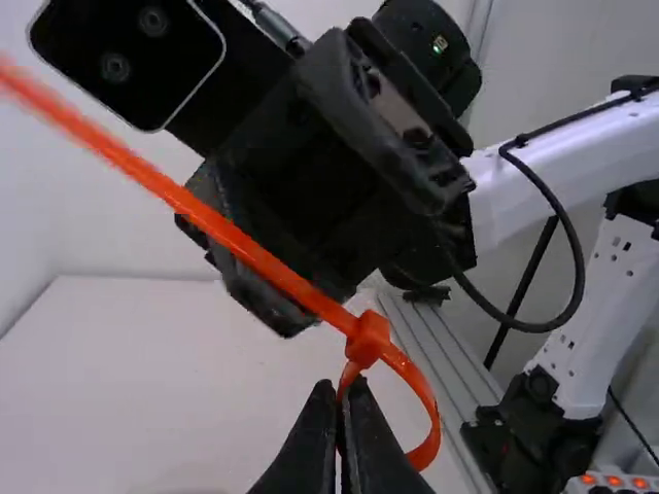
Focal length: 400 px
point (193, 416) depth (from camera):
22.0 in
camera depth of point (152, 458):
19.3 in
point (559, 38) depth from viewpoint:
32.0 in
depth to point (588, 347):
14.8 in
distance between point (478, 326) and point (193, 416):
26.3 in
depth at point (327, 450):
2.5 in
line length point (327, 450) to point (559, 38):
39.1 in
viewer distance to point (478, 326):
37.6 in
